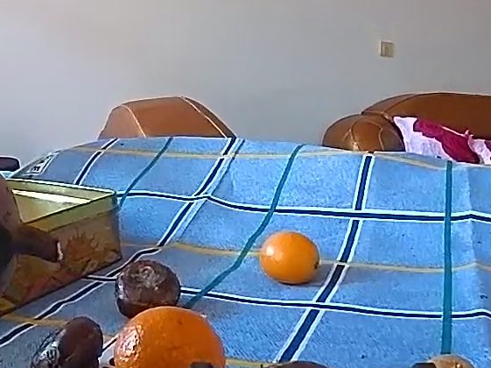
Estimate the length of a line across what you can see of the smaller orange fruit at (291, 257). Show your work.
Real size ~ 3.9 cm
Edge pixels: (261, 257), (319, 257)
Apparent size = 319 - 261 = 58 px
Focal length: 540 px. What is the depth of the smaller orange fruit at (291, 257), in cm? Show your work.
Depth = focal length * real size / apparent size = 540 * 3.9 / 58 = 36.3 cm
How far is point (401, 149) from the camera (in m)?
2.618
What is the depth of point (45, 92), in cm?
231.3
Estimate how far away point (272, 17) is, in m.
2.662
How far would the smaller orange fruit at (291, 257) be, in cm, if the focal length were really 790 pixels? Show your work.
Depth = focal length * real size / apparent size = 790 * 3.9 / 58 = 53.1 cm
